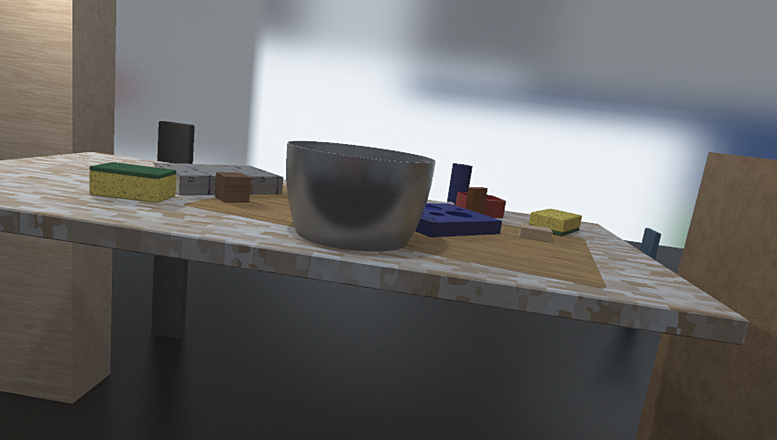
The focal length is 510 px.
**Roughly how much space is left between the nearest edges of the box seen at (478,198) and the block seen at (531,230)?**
0.097 m.

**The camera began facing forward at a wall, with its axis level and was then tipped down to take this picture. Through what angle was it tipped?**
12°.

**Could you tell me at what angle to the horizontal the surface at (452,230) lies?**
90°.

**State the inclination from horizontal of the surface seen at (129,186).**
90°.

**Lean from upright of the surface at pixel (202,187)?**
0°.

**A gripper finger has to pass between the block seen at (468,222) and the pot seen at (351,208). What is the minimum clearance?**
0.029 m.

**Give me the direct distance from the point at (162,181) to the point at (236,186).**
0.105 m.

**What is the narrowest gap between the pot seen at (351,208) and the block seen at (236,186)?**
0.123 m.

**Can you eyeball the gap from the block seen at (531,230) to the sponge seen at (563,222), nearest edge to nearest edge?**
0.044 m.

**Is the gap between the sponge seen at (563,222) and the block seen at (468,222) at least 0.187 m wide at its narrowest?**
No.

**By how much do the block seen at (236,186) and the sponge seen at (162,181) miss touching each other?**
0.058 m.

